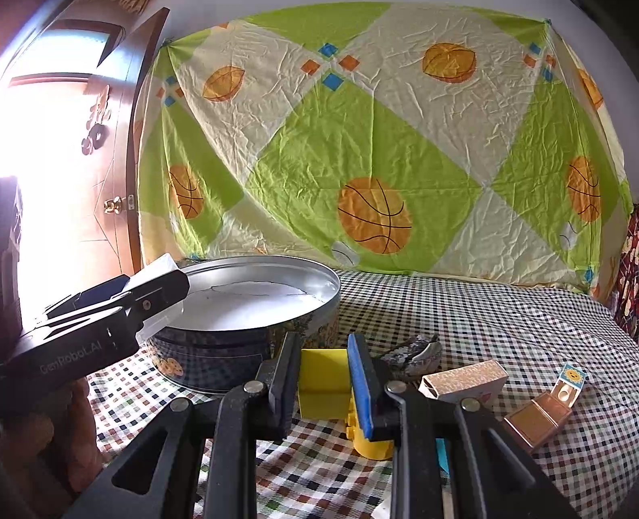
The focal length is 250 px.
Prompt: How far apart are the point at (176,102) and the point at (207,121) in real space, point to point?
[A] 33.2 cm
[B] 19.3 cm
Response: B

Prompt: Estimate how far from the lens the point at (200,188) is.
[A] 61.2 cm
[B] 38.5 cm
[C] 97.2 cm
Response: A

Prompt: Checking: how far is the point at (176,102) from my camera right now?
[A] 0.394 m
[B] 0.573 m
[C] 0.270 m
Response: B

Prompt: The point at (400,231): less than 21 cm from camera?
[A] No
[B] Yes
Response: A

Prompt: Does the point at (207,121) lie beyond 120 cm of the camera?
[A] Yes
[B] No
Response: B

